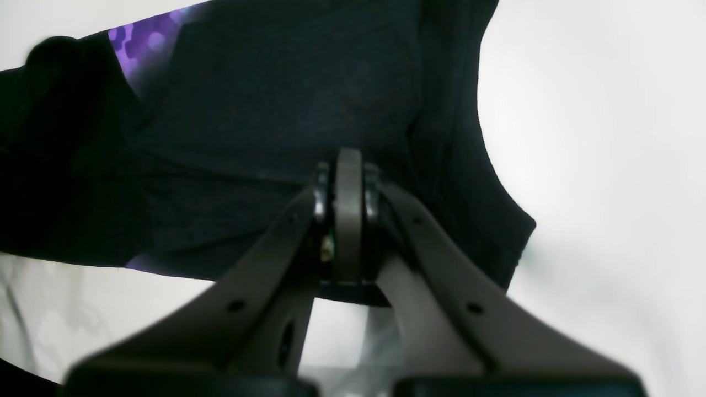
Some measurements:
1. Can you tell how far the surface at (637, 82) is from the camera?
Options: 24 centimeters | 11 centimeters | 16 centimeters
16 centimeters
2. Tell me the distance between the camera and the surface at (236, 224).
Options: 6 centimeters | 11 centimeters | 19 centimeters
19 centimeters
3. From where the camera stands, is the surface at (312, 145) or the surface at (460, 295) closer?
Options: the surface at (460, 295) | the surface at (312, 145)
the surface at (460, 295)
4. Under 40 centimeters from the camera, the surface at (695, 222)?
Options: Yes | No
Yes
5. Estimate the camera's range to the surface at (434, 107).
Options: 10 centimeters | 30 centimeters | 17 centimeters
17 centimeters
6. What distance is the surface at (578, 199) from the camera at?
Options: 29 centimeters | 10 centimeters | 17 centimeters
17 centimeters
